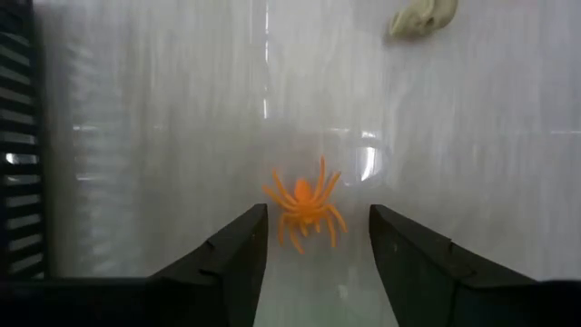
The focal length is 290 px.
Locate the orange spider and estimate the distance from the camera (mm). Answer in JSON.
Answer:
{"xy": [304, 204], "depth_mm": 110}

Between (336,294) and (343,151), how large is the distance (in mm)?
54

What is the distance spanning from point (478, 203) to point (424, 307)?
0.057 metres

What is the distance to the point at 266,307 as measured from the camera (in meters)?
0.110

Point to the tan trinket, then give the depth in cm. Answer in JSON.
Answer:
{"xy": [419, 18], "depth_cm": 10.2}

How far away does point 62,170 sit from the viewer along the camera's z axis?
0.365 ft

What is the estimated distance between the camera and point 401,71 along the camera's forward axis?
0.109 m

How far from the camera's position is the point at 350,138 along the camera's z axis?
10.9cm

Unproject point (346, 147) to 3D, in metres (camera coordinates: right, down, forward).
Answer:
(0.020, -0.007, 0.109)

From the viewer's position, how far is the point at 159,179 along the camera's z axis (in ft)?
0.364

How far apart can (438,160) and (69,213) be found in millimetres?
141

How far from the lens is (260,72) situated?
4.33 inches

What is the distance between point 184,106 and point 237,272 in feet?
0.229

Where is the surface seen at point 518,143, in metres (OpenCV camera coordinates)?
(0.084, -0.009, 0.108)

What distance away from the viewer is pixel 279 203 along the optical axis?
0.110m

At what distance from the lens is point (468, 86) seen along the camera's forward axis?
0.356 feet

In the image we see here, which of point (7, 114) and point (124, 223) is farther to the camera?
point (124, 223)
